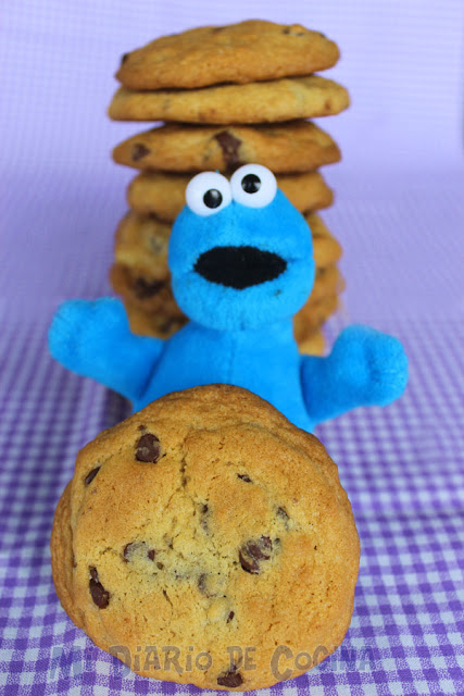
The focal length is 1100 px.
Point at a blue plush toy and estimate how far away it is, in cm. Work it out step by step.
Pixel: (233, 314)
Endpoints: (63, 305), (399, 344)
Apparent size = √((399 - 63)² + (344 - 305)²) = 338 px
True size ≈ 10.0 cm
Depth = focal length · true size / apparent size = 1100 · 10.0 / 338 = 32.5 cm
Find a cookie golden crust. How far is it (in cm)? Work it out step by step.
Pixel: (209, 542)
Endpoints: (78, 455), (346, 631)
Apparent size = √((346 - 78)² + (631 - 455)²) = 321 px
True size ≈ 8.2 cm
Depth = focal length · true size / apparent size = 1100 · 8.2 / 321 = 28.1 cm
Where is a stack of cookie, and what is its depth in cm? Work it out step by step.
Pixel: (223, 135)
Endpoints: (171, 334), (259, 21)
Apparent size = √((259 - 171)² + (334 - 21)²) = 325 px
True size ≈ 10.9 cm
Depth = focal length · true size / apparent size = 1100 · 10.9 / 325 = 36.9 cm
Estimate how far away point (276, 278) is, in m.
0.320
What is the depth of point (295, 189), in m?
0.375
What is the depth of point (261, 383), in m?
0.326
